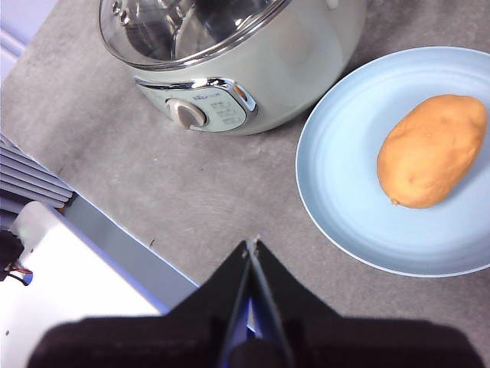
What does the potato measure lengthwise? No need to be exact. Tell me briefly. around 9 cm
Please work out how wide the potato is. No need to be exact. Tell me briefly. Looks like 6 cm.
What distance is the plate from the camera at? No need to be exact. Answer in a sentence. It's about 27 cm away.
